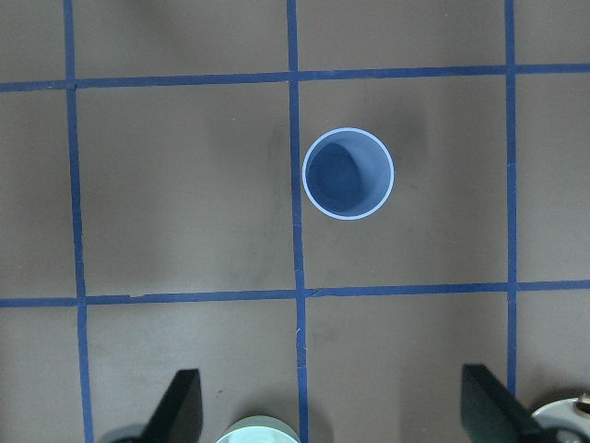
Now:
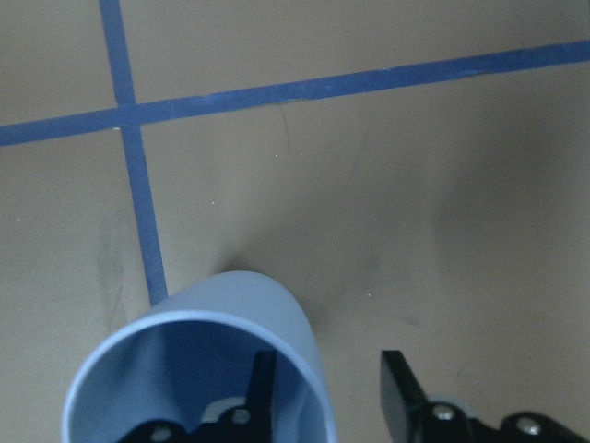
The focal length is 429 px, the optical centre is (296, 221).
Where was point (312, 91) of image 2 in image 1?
[379, 74]
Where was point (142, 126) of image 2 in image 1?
[299, 82]
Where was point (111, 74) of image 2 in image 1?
[288, 56]
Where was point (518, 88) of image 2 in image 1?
[472, 83]
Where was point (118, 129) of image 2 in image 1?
[288, 82]
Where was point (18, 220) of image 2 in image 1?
[233, 119]
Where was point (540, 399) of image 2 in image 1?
[472, 232]
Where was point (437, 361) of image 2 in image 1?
[425, 208]
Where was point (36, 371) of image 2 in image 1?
[229, 196]
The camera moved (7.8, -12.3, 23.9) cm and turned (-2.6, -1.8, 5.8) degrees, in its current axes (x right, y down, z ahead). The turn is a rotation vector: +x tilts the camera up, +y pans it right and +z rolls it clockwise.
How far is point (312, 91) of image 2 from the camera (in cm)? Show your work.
Same point in image 1: (379, 74)
Lens distortion: small
Without the rotation = (379, 74) rotated by (2.6, 1.8, -5.8) degrees = (378, 42)
Shift in x = 378 − 312 = 66 px
Pixels from centre = 378 − 296 = 82 px
Depth = (focal length × move right − pixels from centre × move ahead) ÷ shift = (429 × 7.8 − 82 × 23.9) ÷ 66 = (3346.2 − 1959.8) ÷ 66 = 1386.4 ÷ 66 = 21.0 cm
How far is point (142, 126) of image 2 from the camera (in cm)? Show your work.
Same point in image 1: (299, 82)
Lens distortion: small
Without the rotation = (299, 82) rotated by (2.6, 1.8, -5.8) degrees = (297, 60)
Shift in x = 297 − 142 = 155 px
Pixels from centre = 297 − 296 = 1 px
Depth = (focal length × move right − pixels from centre × move ahead) ÷ shift = (429 × 7.8 − 1 × 23.9) ÷ 155 = (3346.2 − 23.9) ÷ 155 = 3322.3 ÷ 155 = 21.4 cm
